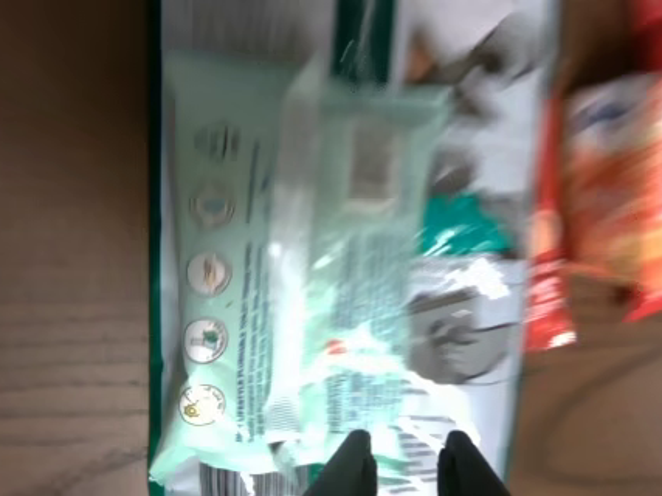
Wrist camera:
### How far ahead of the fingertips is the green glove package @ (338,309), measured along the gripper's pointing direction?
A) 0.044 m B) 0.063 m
B

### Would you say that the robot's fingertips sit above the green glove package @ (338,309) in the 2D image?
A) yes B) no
B

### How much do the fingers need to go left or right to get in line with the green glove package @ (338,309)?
0.018 m left

